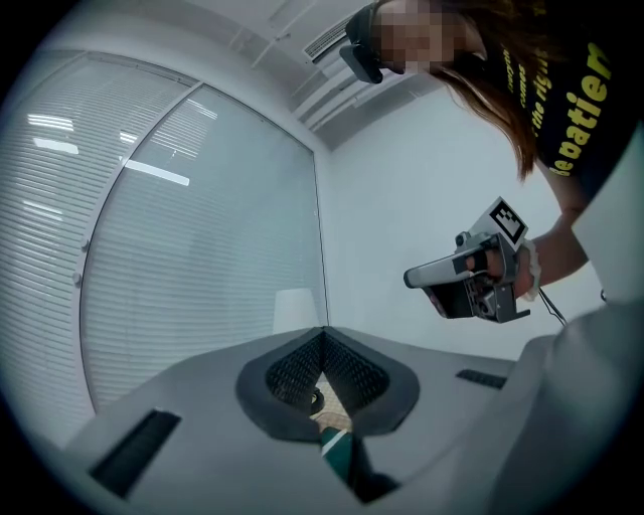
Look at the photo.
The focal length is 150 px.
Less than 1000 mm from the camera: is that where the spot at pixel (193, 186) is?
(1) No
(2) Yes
2
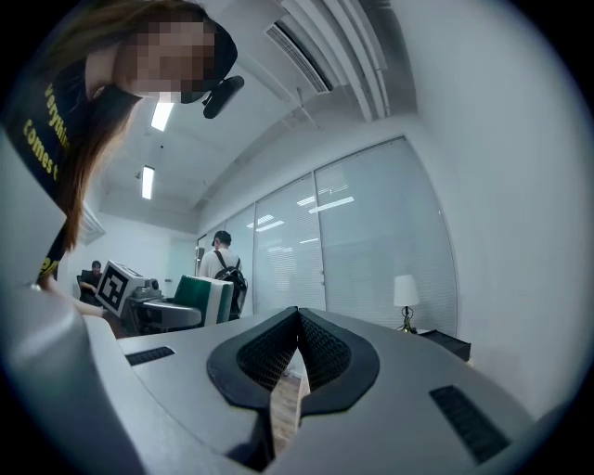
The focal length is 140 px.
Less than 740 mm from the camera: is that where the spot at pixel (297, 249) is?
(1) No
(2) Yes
1
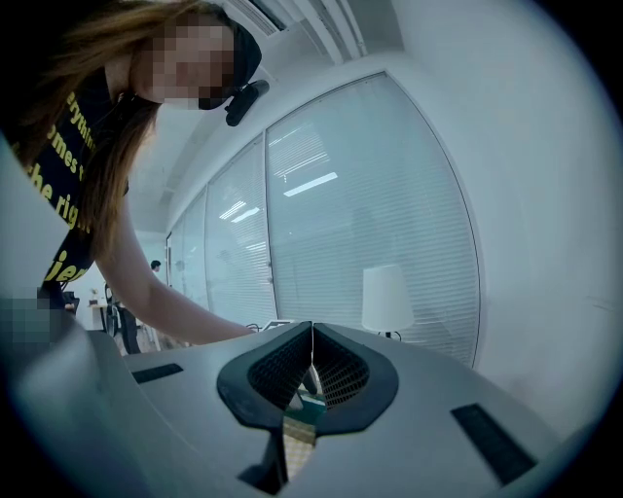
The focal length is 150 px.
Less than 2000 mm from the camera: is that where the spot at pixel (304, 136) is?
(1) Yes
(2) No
1
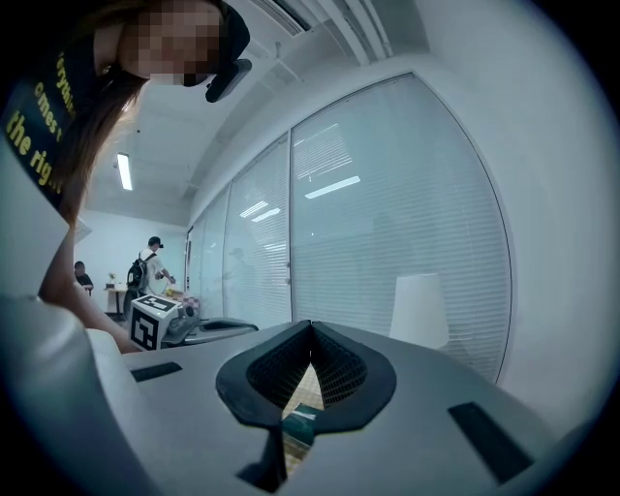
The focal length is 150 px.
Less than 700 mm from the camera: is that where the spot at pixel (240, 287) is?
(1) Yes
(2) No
2
